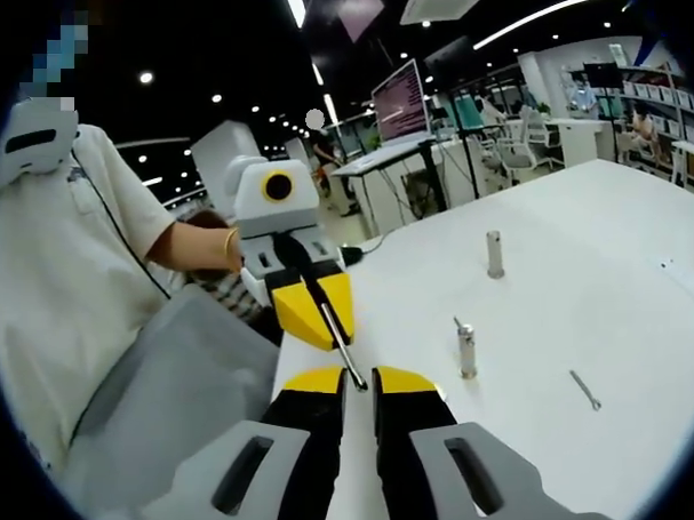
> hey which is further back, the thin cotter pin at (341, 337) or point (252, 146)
Point (252, 146)
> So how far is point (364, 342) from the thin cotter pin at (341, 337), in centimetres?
19 cm
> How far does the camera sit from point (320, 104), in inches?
194 in
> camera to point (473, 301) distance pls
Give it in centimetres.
28 cm
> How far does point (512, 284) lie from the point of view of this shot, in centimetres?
27 cm
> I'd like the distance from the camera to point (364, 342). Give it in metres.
0.30 m
